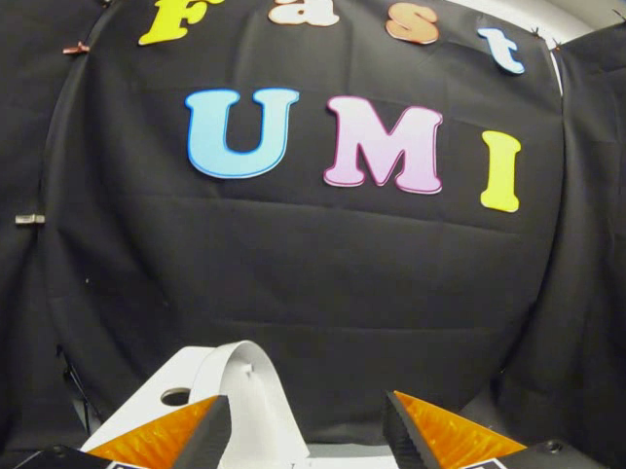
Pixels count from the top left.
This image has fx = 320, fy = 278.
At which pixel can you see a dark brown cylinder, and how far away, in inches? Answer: I'd need a view that shows the dark brown cylinder, and this one doesn't.
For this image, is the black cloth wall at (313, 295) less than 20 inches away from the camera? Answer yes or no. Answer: No.
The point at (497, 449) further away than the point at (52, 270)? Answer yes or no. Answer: No.
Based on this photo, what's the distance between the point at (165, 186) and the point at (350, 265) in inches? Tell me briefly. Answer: I get 23.7 inches.
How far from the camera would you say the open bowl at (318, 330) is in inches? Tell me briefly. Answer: I don't see any open bowl in this image.
